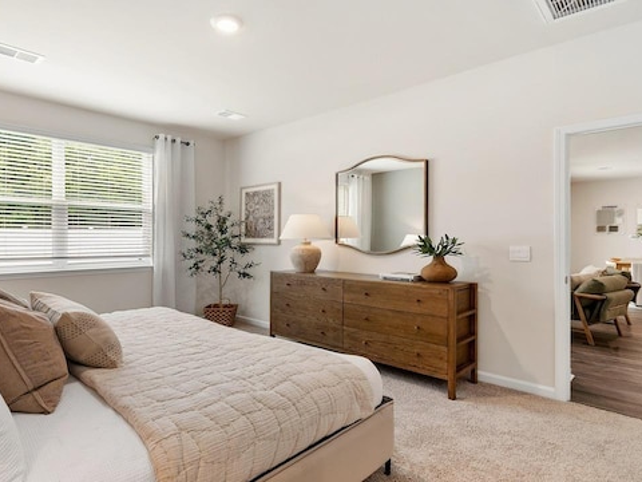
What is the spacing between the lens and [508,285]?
3.20 m

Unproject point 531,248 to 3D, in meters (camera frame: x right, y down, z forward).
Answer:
(1.56, 0.06, 3.10)

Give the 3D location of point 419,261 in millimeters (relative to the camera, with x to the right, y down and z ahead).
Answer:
(872, 187, 3635)

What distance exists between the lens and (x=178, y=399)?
1339 millimetres

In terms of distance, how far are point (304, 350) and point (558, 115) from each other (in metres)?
2.51

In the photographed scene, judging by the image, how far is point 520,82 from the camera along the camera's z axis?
3133 millimetres

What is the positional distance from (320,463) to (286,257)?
3.39m

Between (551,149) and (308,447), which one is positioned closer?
(308,447)

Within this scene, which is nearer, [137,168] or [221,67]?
[221,67]

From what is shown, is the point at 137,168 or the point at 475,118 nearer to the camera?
the point at 475,118

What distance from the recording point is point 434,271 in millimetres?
3128

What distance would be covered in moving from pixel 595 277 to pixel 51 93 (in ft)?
20.1

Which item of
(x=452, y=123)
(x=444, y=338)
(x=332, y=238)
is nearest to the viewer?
(x=444, y=338)

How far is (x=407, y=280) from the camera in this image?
3.26 m

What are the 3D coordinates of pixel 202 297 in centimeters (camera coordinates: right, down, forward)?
(-160, 76, 513)

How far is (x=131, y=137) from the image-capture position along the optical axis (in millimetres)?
4464

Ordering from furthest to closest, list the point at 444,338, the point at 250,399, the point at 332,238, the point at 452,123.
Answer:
the point at 332,238 → the point at 452,123 → the point at 444,338 → the point at 250,399

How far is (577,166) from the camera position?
23.0ft

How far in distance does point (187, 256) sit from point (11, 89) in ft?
8.07

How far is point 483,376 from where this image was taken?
330 centimetres

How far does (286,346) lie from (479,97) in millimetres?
2589

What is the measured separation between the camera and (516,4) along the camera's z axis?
96.8 inches

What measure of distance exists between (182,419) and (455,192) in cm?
293
